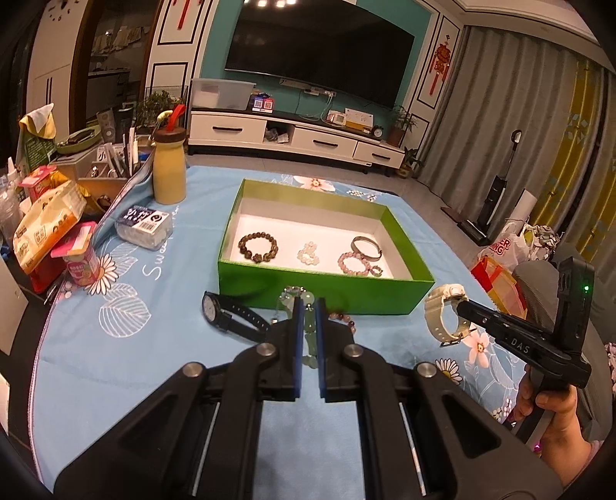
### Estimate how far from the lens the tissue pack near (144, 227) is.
28.6 cm

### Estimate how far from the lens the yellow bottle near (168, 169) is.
35.9 cm

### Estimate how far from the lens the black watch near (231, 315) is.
23.4 cm

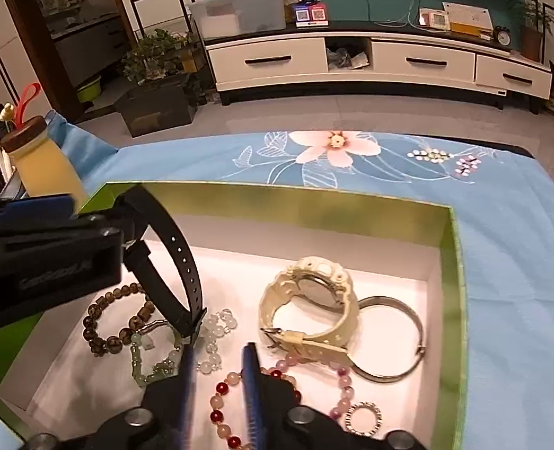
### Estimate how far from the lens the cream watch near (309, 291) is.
21.7 cm

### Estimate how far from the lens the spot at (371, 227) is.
21.4 cm

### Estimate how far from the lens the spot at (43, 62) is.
183.3 cm

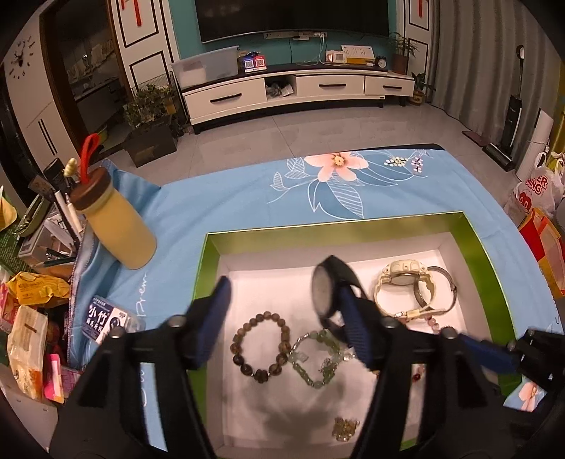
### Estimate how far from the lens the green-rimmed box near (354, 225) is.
18.8 cm

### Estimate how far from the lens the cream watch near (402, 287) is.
20.9 cm

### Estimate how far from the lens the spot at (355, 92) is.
152.2 cm

